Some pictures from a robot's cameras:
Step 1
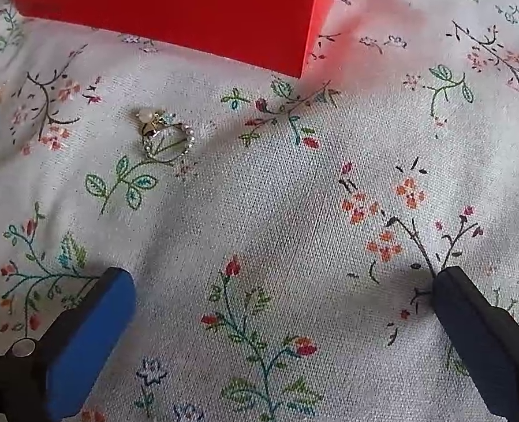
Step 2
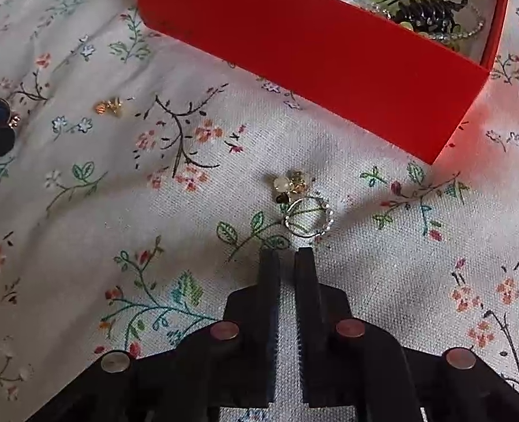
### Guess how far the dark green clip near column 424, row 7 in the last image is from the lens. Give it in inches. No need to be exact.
4 inches

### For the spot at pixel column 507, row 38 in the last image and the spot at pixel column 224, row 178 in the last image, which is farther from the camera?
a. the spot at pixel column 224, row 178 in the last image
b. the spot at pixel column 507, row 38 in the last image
b

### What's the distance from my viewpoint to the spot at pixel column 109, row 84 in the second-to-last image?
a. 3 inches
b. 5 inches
b

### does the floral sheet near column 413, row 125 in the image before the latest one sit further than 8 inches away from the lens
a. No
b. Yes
a

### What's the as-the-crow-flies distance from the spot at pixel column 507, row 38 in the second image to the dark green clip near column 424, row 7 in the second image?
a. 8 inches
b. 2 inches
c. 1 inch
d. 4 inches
d

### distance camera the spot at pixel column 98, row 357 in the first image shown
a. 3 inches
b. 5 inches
a

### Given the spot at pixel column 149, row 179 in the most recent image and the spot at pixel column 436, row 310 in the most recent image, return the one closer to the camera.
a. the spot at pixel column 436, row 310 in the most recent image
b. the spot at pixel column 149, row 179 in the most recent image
a

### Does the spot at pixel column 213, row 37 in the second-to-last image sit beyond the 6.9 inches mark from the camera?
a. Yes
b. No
b

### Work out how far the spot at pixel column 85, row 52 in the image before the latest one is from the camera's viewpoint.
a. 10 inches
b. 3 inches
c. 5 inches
c

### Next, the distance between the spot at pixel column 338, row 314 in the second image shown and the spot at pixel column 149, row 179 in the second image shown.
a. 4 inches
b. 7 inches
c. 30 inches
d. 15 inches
a

